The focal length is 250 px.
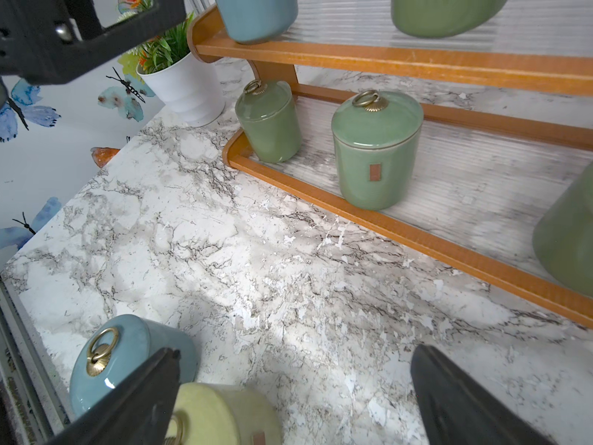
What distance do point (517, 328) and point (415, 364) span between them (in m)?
0.182

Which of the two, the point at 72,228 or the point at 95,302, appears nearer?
the point at 95,302

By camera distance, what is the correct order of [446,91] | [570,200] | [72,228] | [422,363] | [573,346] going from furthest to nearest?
[72,228] > [446,91] > [573,346] > [570,200] > [422,363]

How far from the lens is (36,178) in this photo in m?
0.488

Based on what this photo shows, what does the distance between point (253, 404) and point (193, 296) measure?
0.150m

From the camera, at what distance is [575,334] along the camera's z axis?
0.199 metres

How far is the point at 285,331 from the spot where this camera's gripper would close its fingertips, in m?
0.167

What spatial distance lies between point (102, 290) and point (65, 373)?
0.315 feet

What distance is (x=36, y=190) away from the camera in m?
0.492

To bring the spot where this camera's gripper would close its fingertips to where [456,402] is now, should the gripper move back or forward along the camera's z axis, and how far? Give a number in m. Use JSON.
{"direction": "back", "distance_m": 0.025}

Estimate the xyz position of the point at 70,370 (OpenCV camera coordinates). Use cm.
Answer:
(-27.6, 16.7, 29.5)

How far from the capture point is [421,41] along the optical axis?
17.4 cm

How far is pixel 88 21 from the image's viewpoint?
0.407ft

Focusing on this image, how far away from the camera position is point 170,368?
9.1cm

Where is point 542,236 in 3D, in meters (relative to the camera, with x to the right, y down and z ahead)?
(0.194, 0.010, 0.202)

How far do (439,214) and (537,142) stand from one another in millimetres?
137

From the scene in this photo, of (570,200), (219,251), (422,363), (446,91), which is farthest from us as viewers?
(446,91)

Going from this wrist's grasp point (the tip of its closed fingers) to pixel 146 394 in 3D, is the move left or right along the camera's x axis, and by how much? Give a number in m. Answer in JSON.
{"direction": "left", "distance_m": 0.045}

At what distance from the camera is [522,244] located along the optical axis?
23.7cm

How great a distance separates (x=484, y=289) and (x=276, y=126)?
26.3cm

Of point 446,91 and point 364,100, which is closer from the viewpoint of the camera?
point 364,100

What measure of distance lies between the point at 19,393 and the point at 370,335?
434mm

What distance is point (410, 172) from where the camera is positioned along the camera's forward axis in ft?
0.812

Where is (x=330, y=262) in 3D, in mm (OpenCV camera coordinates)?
(37, 42, 278)

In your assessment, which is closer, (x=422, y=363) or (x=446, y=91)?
(x=422, y=363)

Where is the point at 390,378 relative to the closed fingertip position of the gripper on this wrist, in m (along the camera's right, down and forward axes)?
(0.082, 0.072, 0.118)

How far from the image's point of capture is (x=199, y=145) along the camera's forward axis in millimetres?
456
